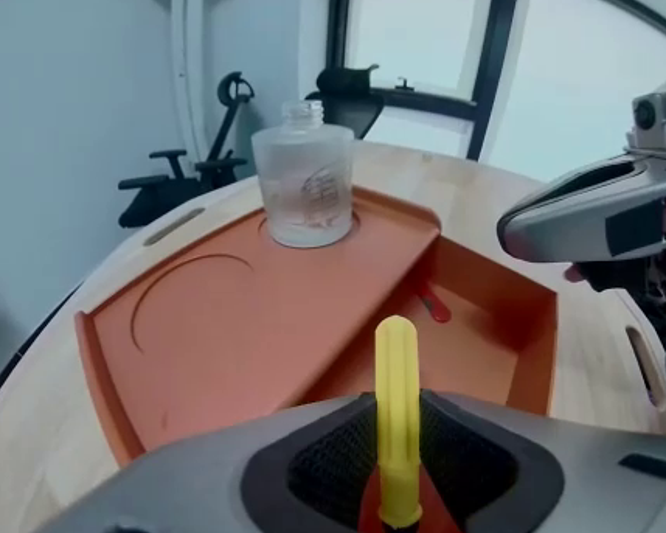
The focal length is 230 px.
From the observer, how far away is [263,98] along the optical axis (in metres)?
1.22

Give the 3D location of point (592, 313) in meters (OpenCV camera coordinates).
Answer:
(0.310, 0.056, 0.174)

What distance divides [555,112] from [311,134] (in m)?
1.43

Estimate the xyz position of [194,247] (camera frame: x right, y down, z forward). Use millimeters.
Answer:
(-104, -14, 171)

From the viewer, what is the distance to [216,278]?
146 mm

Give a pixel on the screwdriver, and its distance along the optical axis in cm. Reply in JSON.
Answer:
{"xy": [396, 401], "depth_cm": 9.7}

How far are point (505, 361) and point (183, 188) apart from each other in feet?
4.89

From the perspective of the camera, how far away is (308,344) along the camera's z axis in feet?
0.36

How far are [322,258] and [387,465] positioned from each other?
0.409 feet

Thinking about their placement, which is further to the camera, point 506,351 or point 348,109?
point 348,109

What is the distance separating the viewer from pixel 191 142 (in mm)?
1387

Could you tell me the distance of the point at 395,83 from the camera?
1.10 meters

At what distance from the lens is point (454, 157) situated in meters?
0.67

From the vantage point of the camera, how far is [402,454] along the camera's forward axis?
0.293 ft

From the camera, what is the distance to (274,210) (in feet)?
0.52

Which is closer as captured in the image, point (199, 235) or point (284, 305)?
point (284, 305)

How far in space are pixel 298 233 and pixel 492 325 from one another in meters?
0.18

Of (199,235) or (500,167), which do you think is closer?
(199,235)
